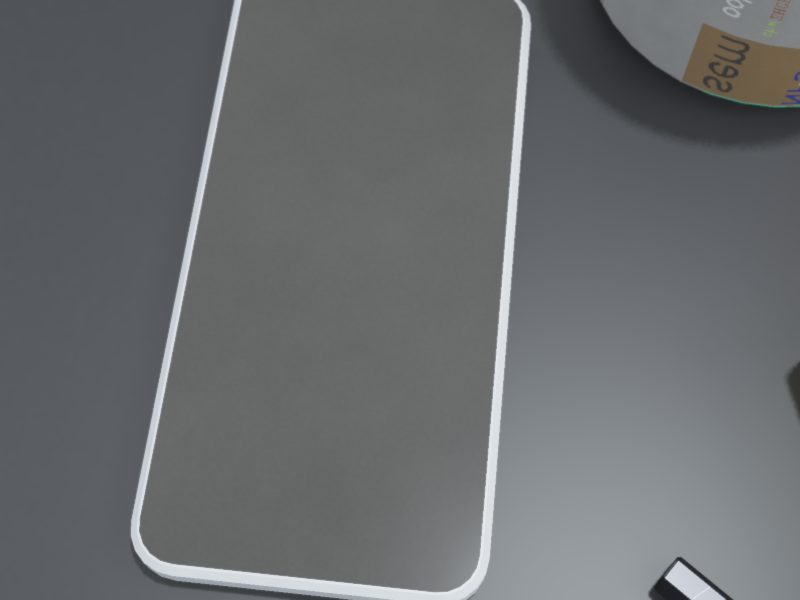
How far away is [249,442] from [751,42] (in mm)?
141

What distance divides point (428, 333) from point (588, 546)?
0.184ft

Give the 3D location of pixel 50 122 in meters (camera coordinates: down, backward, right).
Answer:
(-0.043, -0.295, -0.085)

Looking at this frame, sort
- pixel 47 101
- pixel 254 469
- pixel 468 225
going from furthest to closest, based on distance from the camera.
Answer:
pixel 47 101
pixel 468 225
pixel 254 469

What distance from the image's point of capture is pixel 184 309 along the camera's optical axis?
0.873ft

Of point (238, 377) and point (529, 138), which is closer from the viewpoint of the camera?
point (238, 377)

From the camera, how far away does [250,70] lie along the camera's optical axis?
0.291m

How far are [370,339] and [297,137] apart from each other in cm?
5.4

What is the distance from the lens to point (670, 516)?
0.256 metres

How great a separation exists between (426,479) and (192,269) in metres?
0.070

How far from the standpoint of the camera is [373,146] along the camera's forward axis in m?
0.283

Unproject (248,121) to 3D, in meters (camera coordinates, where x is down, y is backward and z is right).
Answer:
(-0.042, -0.286, -0.036)

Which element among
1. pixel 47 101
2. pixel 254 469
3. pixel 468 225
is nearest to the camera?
pixel 254 469

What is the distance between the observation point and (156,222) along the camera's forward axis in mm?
284

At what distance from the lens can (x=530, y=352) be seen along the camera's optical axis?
27.1cm

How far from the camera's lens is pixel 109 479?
25.9cm

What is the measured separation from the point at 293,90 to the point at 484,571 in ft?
0.397

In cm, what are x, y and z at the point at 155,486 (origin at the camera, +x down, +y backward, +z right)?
(3.8, -25.0, -5.0)

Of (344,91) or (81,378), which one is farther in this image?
(344,91)

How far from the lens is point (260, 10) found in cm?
29.8

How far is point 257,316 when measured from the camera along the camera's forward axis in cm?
26.5
